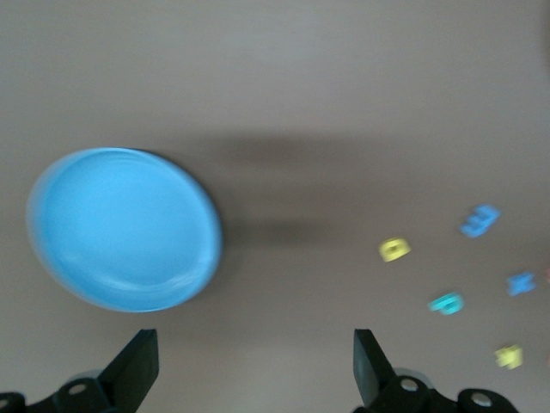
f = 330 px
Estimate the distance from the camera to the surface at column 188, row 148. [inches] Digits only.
14.1

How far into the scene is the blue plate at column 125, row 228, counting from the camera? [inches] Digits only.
15.0

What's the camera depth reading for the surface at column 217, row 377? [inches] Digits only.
18.1

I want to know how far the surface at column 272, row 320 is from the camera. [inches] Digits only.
17.0

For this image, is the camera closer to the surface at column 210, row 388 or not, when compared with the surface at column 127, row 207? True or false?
false

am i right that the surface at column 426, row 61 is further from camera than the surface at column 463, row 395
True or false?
true

